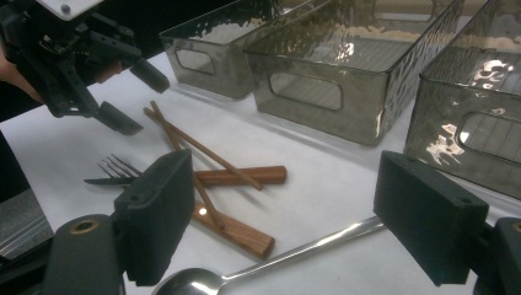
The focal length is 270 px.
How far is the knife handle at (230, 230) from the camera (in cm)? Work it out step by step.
True size ~ 1.4 cm
Edge pixels: (227, 237), (236, 220)
Apparent size = sqrt((236 - 227)**2 + (237 - 220)**2) = 19 px
Depth = focal length * true size / apparent size = 270 * 1.4 / 19 = 19.9 cm
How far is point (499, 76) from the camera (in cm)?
30.1
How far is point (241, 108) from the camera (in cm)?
34.1
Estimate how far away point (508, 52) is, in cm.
33.7
